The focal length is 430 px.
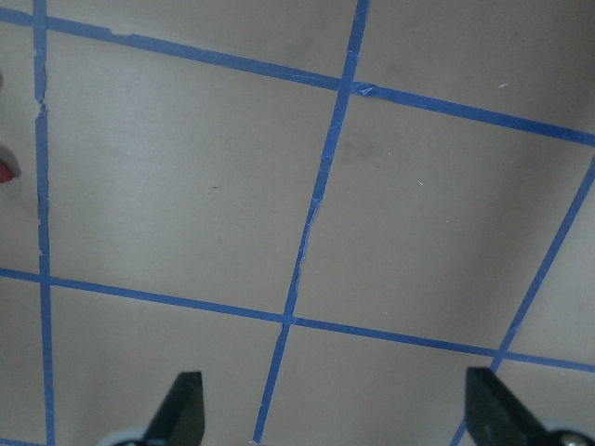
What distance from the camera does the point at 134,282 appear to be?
1.396ft

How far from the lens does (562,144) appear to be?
1.227ft

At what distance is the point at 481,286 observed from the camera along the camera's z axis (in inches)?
17.03

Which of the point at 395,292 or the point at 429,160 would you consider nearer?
the point at 429,160

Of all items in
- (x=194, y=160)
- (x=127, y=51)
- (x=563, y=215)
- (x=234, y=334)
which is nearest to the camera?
(x=127, y=51)

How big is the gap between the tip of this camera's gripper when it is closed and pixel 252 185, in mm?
250

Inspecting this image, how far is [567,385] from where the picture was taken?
48.8 centimetres

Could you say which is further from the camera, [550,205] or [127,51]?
[550,205]

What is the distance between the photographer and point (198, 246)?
41.0 cm

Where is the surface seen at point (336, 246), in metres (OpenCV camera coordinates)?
(0.035, 0.021, 0.412)

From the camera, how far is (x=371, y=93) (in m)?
0.35

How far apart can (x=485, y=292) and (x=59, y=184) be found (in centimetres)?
41.7

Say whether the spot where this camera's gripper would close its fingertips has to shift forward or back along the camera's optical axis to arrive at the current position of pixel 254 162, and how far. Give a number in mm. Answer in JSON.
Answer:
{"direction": "forward", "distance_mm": 217}

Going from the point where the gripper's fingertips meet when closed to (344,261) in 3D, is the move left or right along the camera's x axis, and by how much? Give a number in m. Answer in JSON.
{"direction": "right", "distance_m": 0.032}

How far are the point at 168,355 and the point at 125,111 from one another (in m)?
0.26

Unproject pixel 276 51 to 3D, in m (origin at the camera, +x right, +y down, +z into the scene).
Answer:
(-0.018, -0.136, 0.341)

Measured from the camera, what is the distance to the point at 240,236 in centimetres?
40.6

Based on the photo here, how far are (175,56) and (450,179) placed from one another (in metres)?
0.26

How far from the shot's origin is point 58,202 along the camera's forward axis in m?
0.39

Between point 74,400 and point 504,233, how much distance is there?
0.49 metres

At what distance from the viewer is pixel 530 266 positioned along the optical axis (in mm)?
423

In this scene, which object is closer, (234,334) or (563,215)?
(563,215)

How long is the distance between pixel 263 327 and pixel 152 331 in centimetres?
11.5

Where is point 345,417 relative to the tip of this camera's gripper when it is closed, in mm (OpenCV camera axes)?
(42, 169, 344)

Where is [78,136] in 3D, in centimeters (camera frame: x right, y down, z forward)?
(-18.7, -7.5, 36.6)

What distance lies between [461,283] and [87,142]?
0.37 meters

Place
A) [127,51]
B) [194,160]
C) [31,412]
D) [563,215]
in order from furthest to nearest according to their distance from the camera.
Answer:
1. [31,412]
2. [563,215]
3. [194,160]
4. [127,51]
